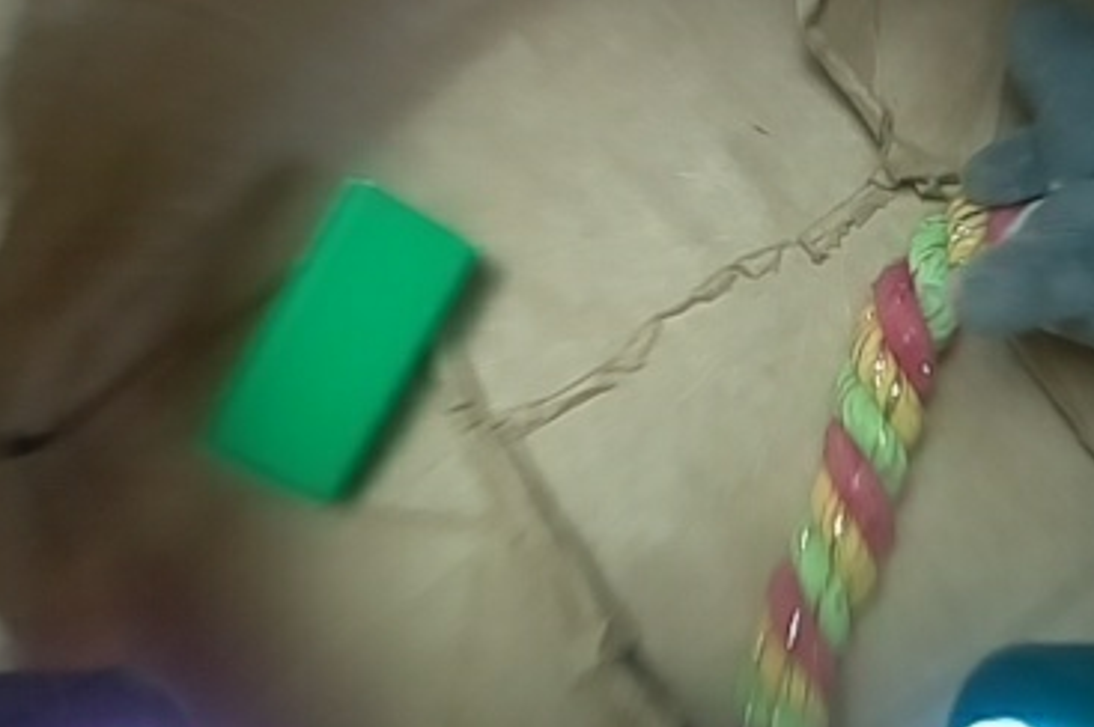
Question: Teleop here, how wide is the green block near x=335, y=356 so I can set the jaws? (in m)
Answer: 0.030

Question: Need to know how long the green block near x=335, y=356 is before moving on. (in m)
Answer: 0.060

